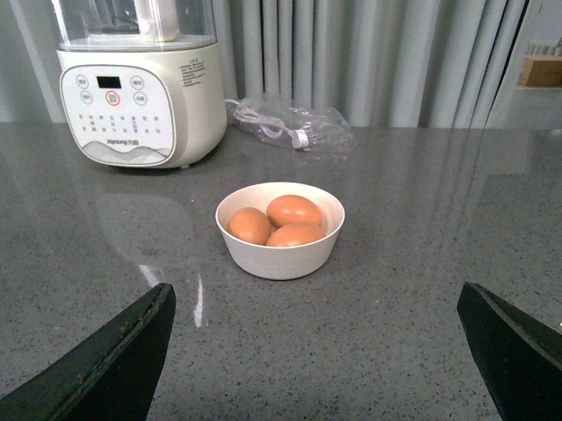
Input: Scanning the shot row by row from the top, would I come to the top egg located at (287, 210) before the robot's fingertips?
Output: Yes.
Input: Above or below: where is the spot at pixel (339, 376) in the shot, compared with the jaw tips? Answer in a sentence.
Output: The spot at pixel (339, 376) appears below the jaw tips in the shot.
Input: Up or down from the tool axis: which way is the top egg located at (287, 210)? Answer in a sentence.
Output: In the end effector's frame, the vertical direction toward the top egg located at (287, 210) is down.
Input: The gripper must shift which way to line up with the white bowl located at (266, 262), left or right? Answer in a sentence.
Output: For the white bowl, it's left.
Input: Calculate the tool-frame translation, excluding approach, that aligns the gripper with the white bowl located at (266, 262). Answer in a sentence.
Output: Move 22 mm to the left and 110 mm down.
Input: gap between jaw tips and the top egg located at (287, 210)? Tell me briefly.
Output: Close to 245 mm.
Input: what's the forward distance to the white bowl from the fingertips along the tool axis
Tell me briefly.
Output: Still 155 mm.
